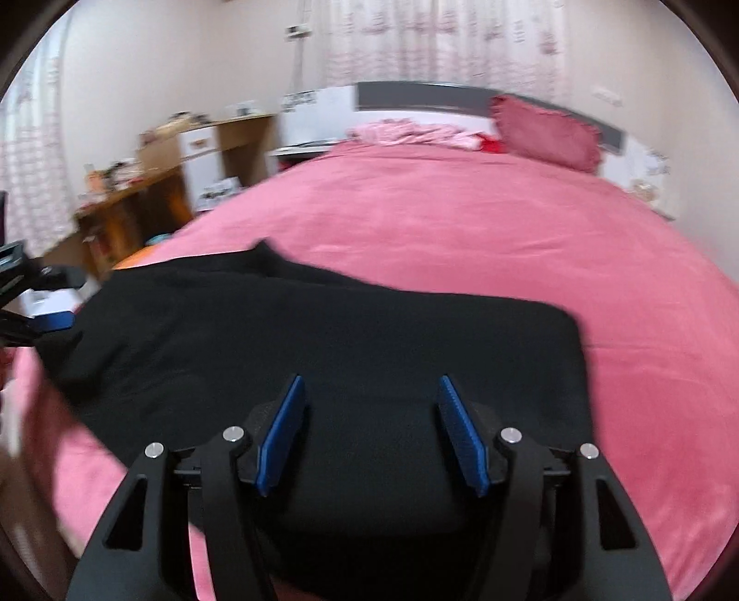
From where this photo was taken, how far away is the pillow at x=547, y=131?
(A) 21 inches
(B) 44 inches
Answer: (B) 44 inches
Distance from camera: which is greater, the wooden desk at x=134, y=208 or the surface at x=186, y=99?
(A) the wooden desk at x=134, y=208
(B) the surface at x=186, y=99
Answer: (B) the surface at x=186, y=99
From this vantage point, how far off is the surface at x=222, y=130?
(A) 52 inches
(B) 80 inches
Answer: (A) 52 inches
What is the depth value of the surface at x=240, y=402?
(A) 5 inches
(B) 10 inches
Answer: (A) 5 inches
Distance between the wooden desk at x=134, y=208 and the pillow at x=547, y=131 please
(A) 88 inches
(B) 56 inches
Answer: (A) 88 inches
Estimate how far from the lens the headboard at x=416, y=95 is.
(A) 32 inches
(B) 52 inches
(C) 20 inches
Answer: (B) 52 inches
